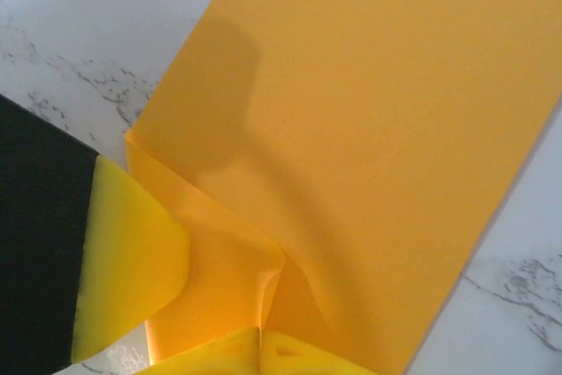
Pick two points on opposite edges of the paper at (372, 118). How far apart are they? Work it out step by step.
Real size ≈ 9.9 cm
Endpoints: (200, 20), (504, 194)
Size in pixels = √((504 − 200)² + (194 − 20)²) = 350 px
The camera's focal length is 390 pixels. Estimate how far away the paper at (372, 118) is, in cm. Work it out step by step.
Distance = focal length × real size ÷ size in pixels = 390 × 9.9 ÷ 350 = 11.0 cm
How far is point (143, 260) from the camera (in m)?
0.077
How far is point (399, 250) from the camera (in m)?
0.093
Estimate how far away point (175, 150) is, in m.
0.114
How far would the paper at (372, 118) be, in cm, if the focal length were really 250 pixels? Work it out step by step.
Distance = focal length × real size ÷ size in pixels = 250 × 9.9 ÷ 350 = 7.1 cm
